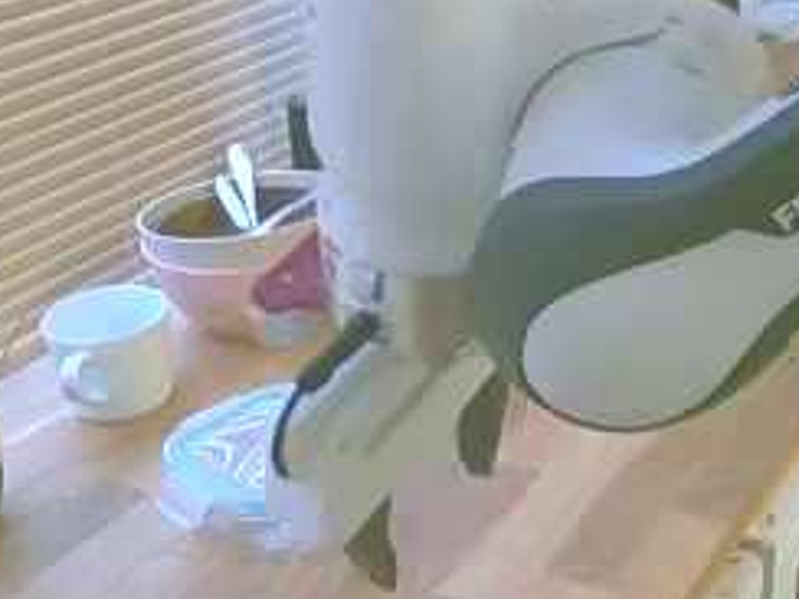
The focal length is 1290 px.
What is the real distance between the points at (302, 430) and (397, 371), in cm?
4.9
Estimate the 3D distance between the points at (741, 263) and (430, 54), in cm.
13.4
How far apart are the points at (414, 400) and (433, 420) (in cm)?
2.6
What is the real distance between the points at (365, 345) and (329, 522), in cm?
7.8
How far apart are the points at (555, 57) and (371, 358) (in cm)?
15.5
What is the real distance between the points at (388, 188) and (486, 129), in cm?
4.4
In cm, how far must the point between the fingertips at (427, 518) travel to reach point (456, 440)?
4.6
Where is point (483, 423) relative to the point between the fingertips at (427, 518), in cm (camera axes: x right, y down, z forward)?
3.0, -5.2, -0.8
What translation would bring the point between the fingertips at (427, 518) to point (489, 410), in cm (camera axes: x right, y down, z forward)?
3.3, -5.9, -1.7
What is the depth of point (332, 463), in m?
0.526
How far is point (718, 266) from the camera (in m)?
0.386
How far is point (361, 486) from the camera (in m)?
0.556
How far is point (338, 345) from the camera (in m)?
0.527
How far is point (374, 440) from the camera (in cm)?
55.6
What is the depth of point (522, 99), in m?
0.474
